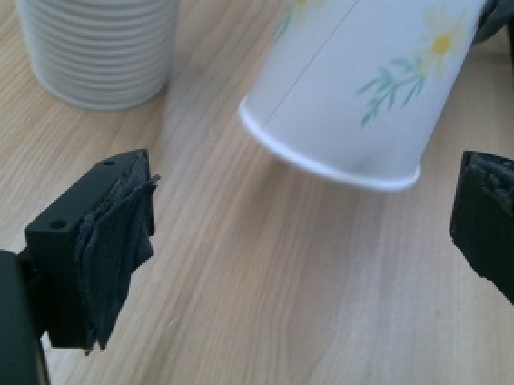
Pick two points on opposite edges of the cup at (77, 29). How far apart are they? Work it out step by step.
Real span ≈ 6.6 cm
Edges: (22, 29), (175, 29)
Span in the image = 175 - 22 = 153 px
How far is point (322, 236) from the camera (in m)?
0.201
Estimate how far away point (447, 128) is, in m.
0.278
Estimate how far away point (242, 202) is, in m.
0.199
